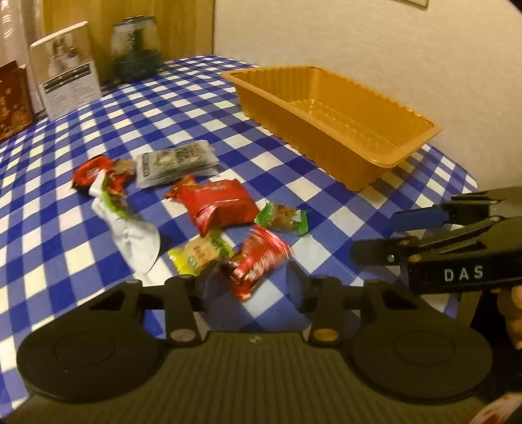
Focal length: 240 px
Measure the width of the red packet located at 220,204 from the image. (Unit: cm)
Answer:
3.6 cm
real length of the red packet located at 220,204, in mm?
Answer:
52 mm
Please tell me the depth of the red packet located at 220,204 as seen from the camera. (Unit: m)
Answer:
0.185 m
